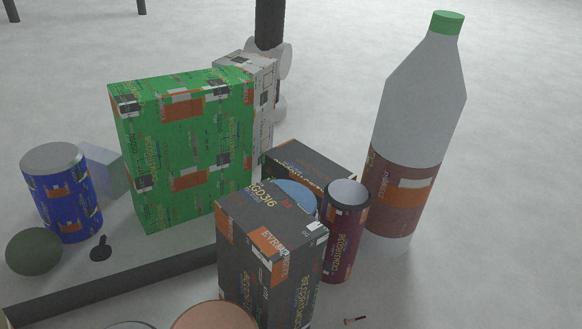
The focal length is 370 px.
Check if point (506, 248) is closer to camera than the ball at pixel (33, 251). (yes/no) No.
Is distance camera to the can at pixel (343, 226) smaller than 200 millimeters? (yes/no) No.
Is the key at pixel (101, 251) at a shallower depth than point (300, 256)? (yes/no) No.
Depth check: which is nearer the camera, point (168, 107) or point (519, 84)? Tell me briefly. Point (168, 107) is nearer the lens.
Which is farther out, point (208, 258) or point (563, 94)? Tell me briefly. Farther: point (563, 94)
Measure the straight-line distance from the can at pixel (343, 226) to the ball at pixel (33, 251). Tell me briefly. Approximately 345 millimeters.
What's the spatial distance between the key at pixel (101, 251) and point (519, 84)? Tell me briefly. Roughly 1135 millimeters in a straight line.
